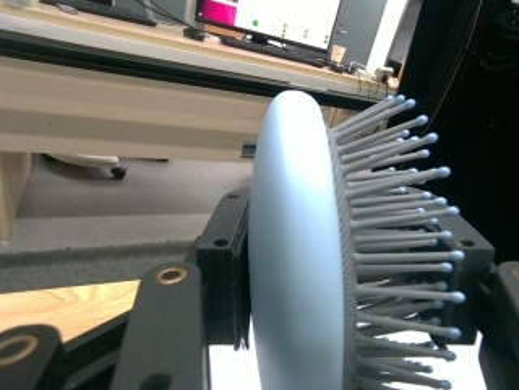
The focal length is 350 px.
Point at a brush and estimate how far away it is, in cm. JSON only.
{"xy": [352, 264], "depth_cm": 7.7}
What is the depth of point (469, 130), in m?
1.315
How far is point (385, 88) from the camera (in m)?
1.470
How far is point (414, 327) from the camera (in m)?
0.078
